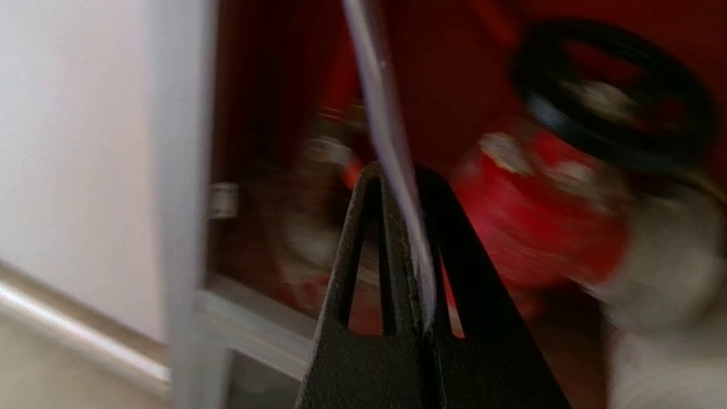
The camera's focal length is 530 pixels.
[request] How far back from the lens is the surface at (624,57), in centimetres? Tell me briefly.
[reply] The surface at (624,57) lies at roughly 27.8 centimetres from the camera.
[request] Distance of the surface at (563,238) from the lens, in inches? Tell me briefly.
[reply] Seen from the camera, the surface at (563,238) lies at a depth of 12.5 inches.
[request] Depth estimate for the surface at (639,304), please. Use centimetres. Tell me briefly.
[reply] In camera coordinates, the surface at (639,304) has a depth of 33.9 centimetres.
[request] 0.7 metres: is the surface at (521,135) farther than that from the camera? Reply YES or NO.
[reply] NO
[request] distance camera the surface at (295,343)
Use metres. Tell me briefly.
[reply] From where the picture was taken, the surface at (295,343) is about 0.451 metres away.
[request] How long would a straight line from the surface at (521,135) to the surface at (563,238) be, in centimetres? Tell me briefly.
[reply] Taking depth into account, the surface at (521,135) and the surface at (563,238) are 6.6 centimetres apart.
